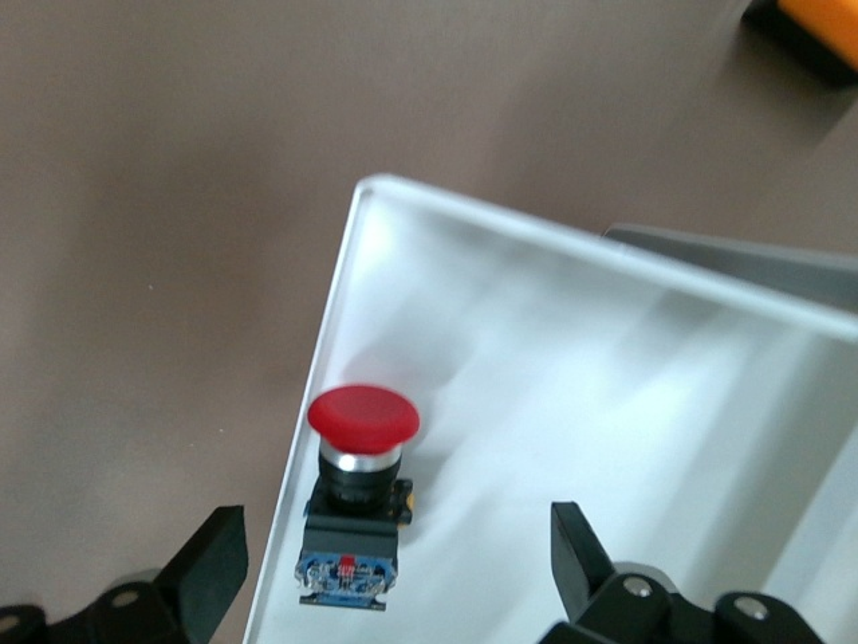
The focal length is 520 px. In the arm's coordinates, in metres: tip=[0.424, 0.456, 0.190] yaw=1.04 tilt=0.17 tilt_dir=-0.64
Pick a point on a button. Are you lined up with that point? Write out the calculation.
Button: at (359, 463)
Spot straight below the gripper: (404, 458)
Gap right in the picture ~ -0.015 m
Gap up in the picture ~ 0.003 m
Picture right, in the arm's axes = (cos(yaw), sin(yaw)) = (cos(1.04), sin(1.04)) = (0.506, 0.862)
Picture up, in the arm's axes = (-sin(yaw), cos(yaw)) = (-0.862, 0.506)
Move = gap right * picture right + gap up * picture up = -0.015 * (0.506, 0.862) + 0.003 * (-0.862, 0.506) = (-0.010, -0.011) m
Target = tip + move = (0.424, 0.456) + (-0.010, -0.011) = (0.414, 0.445) m
Distance to move = sqrt((-0.010)**2 + (-0.011)**2) = 0.015 m
Lined up (within 0.02 m)? 0.015 < 0.02, so yes
